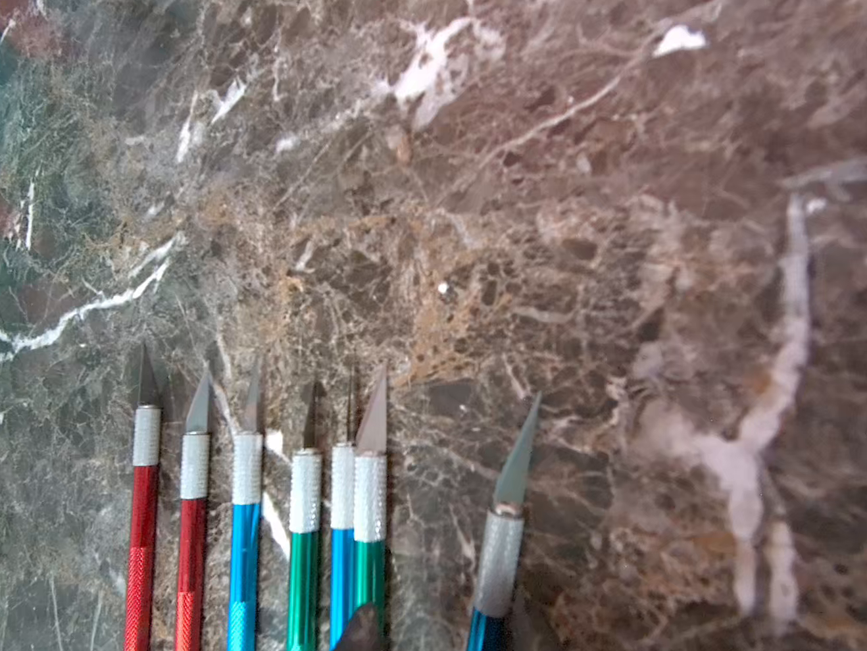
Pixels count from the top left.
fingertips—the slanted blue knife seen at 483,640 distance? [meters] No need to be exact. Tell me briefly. The slanted blue knife seen at 483,640 sits 0.01 m from the gripper's fingertips.
